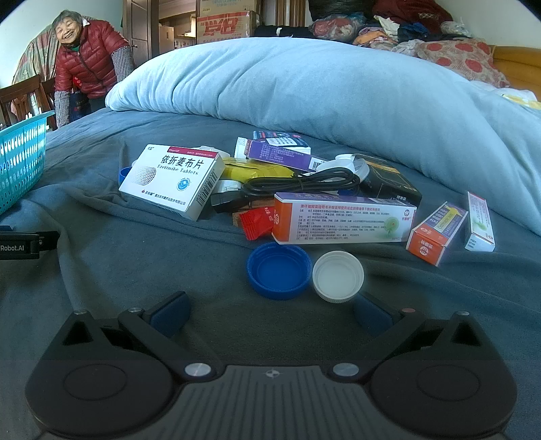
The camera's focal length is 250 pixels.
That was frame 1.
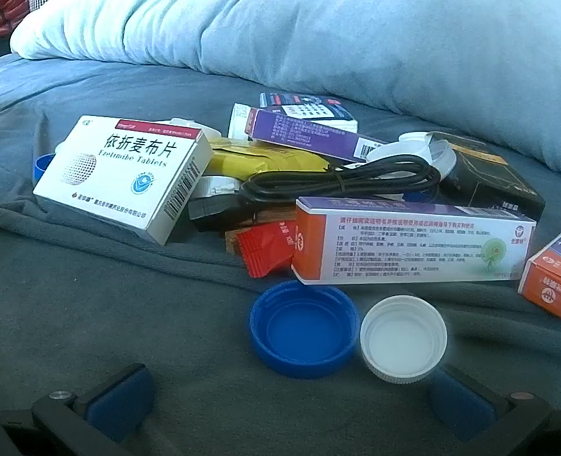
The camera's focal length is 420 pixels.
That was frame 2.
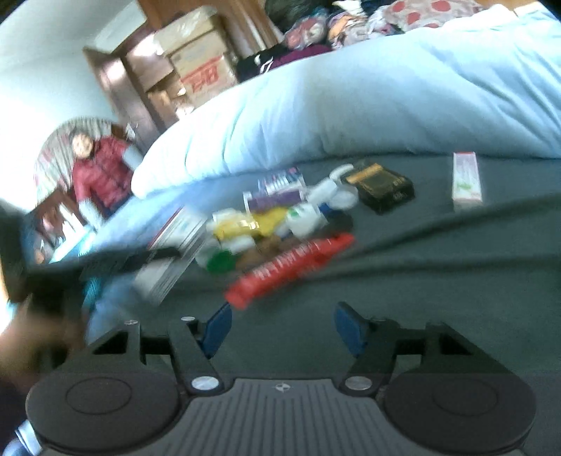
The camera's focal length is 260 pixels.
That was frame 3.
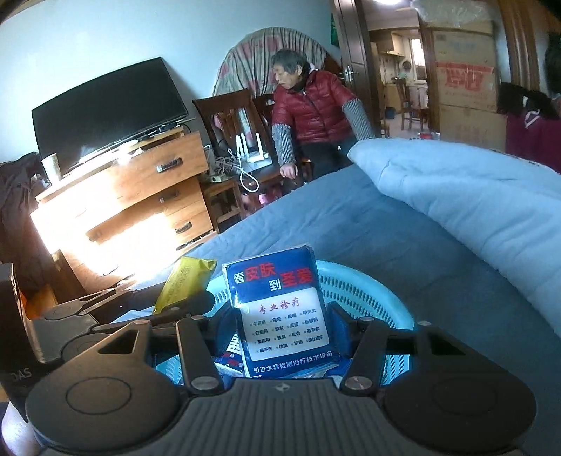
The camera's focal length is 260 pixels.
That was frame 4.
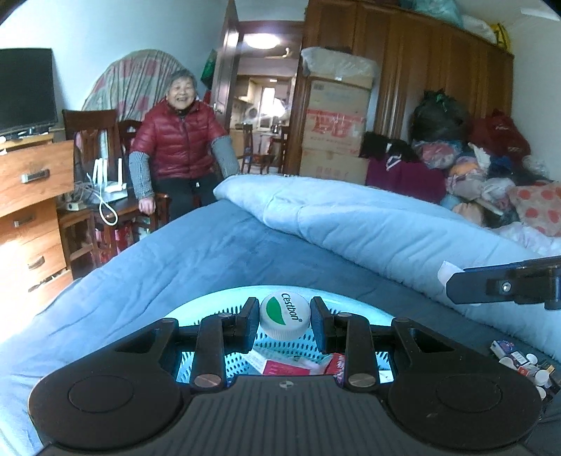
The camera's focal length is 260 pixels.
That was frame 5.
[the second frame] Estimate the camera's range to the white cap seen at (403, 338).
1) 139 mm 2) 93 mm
1) 139 mm

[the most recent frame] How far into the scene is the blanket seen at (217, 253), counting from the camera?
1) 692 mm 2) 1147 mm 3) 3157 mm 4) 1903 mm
1) 692 mm

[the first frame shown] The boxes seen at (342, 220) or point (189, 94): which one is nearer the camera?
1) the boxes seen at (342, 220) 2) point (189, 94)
1) the boxes seen at (342, 220)

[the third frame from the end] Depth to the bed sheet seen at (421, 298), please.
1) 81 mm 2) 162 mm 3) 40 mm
2) 162 mm

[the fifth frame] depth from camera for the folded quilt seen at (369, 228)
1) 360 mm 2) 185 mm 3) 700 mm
3) 700 mm

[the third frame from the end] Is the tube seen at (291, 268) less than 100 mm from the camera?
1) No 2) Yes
1) No

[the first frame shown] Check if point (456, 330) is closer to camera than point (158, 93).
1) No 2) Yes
2) Yes

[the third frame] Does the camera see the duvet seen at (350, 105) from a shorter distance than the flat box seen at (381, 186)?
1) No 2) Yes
1) No

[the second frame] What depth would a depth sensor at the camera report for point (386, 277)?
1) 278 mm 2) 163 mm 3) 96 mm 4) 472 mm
2) 163 mm

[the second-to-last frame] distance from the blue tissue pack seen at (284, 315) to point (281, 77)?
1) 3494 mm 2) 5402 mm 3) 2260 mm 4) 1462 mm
4) 1462 mm

